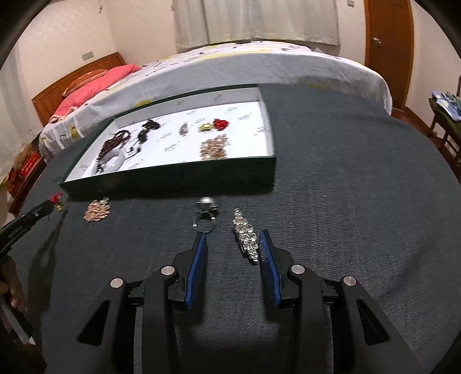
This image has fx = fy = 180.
Grasp planning: width of the small sparkly silver jewel at (244, 231) (inches)?
0.5 in
